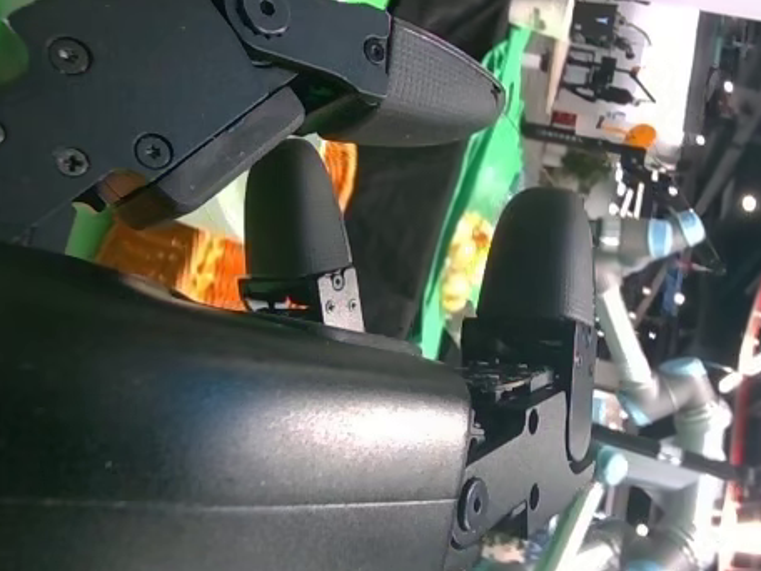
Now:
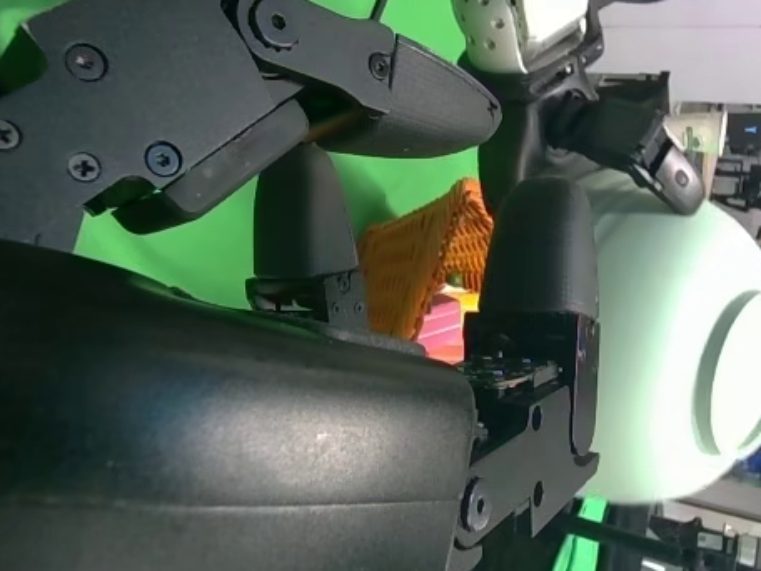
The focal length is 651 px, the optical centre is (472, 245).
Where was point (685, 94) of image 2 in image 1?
out of view
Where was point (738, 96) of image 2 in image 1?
out of view
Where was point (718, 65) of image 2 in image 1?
out of view
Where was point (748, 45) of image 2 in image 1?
out of view
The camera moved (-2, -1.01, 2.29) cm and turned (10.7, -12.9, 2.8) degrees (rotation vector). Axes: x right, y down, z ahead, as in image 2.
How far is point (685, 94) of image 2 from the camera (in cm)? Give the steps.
In image 1: out of view, so can't triangulate
Depth ≈ 253.6 cm
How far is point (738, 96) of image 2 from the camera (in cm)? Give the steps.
In image 1: out of view, so can't triangulate
Depth ≈ 244.2 cm
